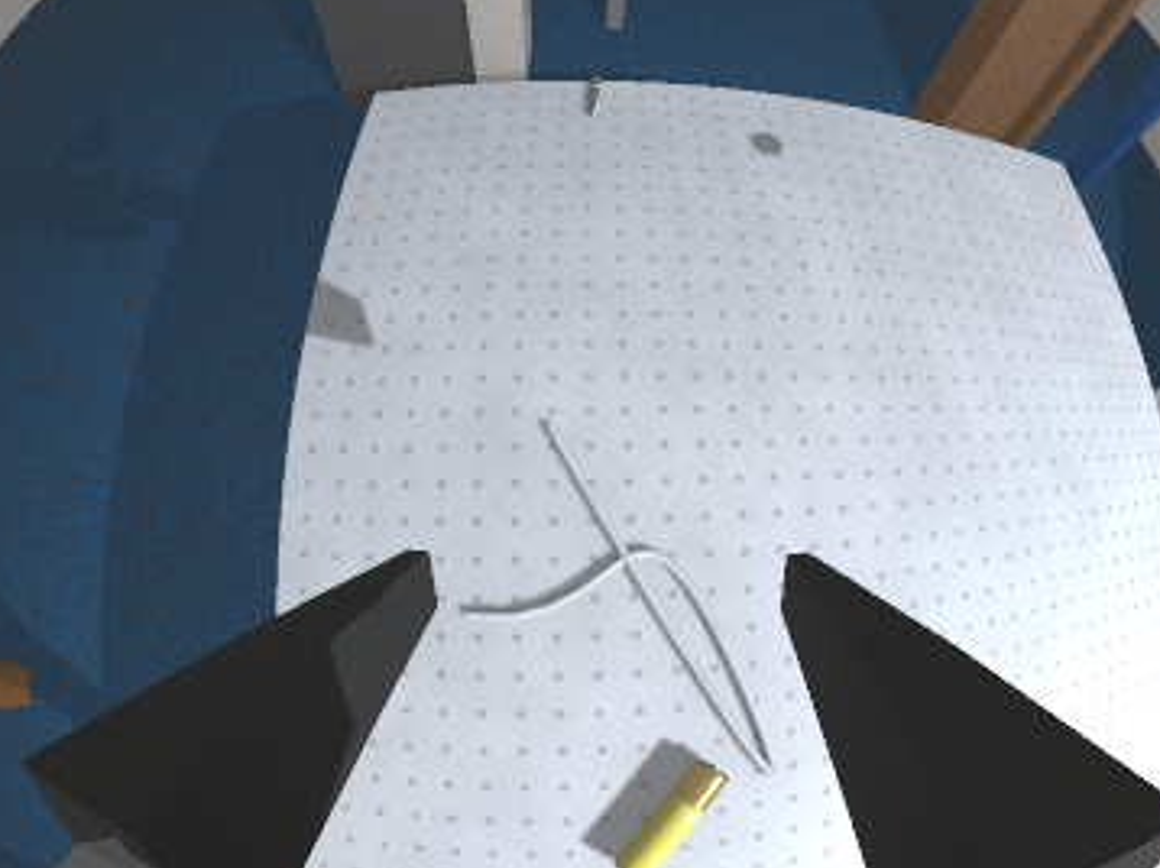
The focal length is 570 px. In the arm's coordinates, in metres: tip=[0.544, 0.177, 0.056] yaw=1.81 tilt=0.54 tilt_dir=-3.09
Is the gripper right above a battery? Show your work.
Battery: pixel (672, 821)
Where the gripper would land: (595, 594)
Offset right in the picture ≈ 0.033 m
Offset up in the picture ≈ -0.106 m
Picture right, in the arm's axes = (cos(yaw), sin(yaw)) = (cos(1.81), sin(1.81)) = (-0.237, 0.972)
Picture up, in the arm's axes = (-sin(yaw), cos(yaw)) = (-0.972, -0.237)
Move = offset right × picture right + offset up × picture up = 0.033 × (-0.237, 0.972) + (-0.106) × (-0.972, -0.237) = (0.095, 0.057) m
Goal = tip + move = (0.544, 0.177) + (0.095, 0.057) = (0.639, 0.234) m
Distance to move = √(0.095² + 0.057²) = 0.111 m
Lined up (within 0.02 m)? 0.111 ≥ 0.02, so no
